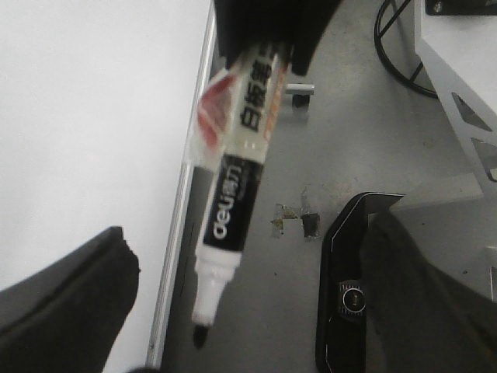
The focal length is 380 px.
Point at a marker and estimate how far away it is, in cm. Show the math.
Location: (261, 66)
Edges: (212, 182), (256, 193)
Size in pixels = √((256 - 212)² + (193 - 182)²) = 45 px
Actual size ≈ 1.5 cm
Distance = focal length · actual size / size in pixels = 380 · 1.5 / 45 = 12.7 cm
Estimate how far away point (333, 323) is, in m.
0.892
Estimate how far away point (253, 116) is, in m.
0.120
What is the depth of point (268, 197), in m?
1.135
